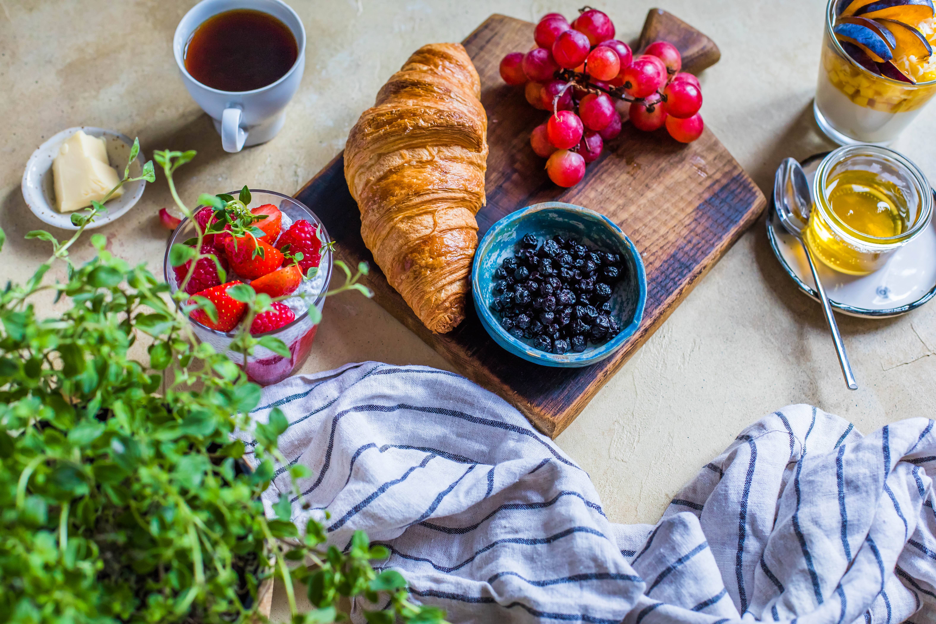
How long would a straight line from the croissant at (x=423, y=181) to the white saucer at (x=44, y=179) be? 223 mm
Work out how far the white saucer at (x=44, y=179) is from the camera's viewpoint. 536 mm
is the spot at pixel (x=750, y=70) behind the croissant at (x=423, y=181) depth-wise Yes
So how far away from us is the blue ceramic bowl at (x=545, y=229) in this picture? 529 mm
